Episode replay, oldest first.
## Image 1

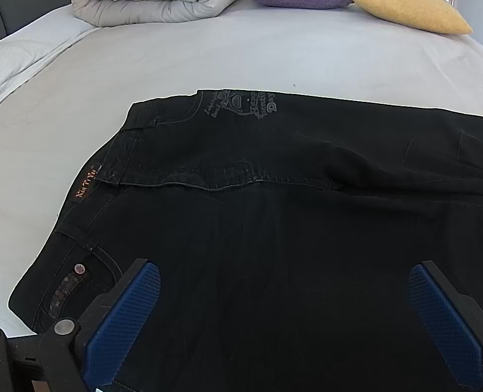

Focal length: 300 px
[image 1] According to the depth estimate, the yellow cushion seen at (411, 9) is 31.2 inches from the camera.
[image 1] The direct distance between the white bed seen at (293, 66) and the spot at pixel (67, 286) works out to 22.9 inches.
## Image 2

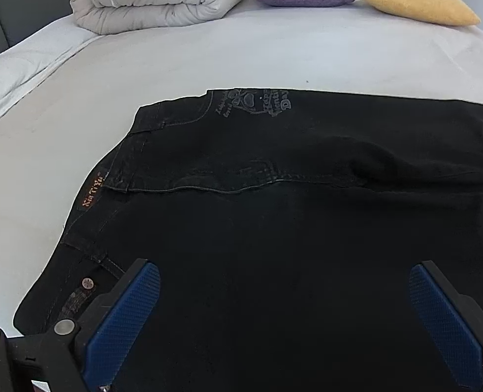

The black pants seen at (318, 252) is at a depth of 10.3 inches.
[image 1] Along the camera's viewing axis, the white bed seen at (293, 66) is 24.0 inches out.
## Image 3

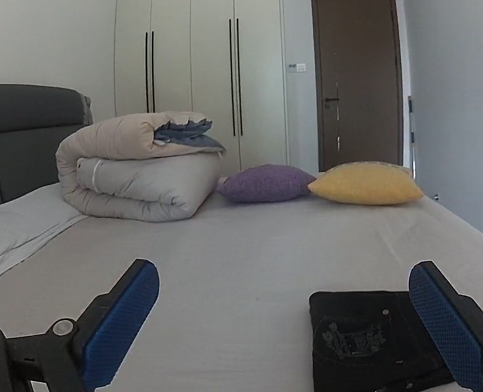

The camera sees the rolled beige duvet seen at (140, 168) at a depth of 44.1 inches.
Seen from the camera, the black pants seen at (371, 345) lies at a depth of 16.0 inches.
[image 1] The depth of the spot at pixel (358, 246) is 11.3 inches.
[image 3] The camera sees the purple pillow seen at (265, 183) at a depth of 51.5 inches.
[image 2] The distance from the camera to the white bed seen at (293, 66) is 22.6 inches.
